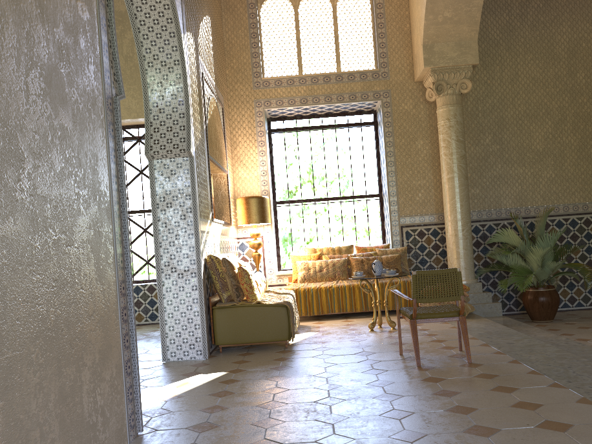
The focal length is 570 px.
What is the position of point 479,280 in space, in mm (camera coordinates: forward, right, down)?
(13569, 4386, 1389)

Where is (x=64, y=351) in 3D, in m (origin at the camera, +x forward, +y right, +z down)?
(3.82, -1.56, 0.87)

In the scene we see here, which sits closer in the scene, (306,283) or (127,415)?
(127,415)

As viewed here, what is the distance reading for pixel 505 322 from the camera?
11375 mm

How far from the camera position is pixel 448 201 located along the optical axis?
506 inches

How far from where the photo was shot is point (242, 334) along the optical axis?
903cm

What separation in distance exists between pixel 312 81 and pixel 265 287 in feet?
18.3

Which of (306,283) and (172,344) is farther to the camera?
(306,283)

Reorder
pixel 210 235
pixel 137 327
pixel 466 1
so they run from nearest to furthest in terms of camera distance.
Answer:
1. pixel 210 235
2. pixel 466 1
3. pixel 137 327

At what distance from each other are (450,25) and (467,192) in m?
3.63

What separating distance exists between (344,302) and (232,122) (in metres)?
5.09

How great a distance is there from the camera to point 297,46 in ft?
46.5

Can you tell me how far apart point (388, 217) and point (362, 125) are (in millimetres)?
2602

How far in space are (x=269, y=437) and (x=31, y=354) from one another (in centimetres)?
224

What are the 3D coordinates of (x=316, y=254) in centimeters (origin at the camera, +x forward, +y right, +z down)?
(1327, 47, 77)

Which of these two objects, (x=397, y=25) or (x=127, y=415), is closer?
(x=127, y=415)

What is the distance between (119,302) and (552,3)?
1310cm

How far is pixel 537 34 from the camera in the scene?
1378 centimetres

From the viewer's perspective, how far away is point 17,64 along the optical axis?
3.54m

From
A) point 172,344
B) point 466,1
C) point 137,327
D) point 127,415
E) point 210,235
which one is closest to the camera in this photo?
point 127,415

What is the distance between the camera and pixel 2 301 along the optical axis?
312 centimetres

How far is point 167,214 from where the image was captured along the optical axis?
28.8ft

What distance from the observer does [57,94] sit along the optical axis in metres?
4.08
